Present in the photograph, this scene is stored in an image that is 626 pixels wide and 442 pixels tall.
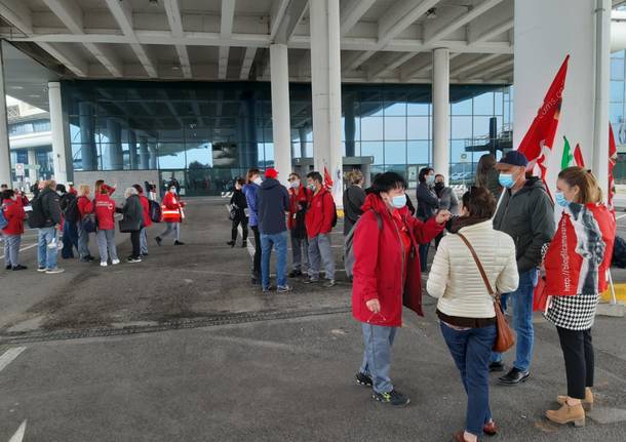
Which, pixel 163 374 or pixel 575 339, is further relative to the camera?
pixel 163 374

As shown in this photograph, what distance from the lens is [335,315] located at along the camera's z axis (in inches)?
238

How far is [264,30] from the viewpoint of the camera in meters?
23.5

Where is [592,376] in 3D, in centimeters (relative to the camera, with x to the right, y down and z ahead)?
(210, 117, 349)

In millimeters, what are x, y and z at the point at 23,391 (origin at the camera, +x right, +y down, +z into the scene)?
(-2544, 1495, 4078)

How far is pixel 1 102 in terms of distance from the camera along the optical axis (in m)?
21.5

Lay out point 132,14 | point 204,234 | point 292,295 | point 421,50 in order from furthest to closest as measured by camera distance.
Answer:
1. point 421,50
2. point 132,14
3. point 204,234
4. point 292,295

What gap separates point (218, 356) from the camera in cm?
477

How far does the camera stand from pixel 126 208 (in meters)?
10.3

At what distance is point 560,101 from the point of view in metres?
5.90

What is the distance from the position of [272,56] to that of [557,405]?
2330 centimetres

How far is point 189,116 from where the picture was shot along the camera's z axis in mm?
33094

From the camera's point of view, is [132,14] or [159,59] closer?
[132,14]

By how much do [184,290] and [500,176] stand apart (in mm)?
5282

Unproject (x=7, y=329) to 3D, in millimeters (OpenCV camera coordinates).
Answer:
(-3824, 1363, 5820)

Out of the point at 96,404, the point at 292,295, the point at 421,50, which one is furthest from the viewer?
the point at 421,50

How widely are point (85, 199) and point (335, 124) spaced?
1147 cm

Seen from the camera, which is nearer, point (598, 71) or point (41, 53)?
point (598, 71)

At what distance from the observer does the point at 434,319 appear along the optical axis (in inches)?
229

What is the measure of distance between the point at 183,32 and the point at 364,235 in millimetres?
22003

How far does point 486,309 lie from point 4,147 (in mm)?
24932

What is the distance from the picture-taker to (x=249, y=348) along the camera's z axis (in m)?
4.97

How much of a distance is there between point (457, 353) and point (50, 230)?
29.0 ft
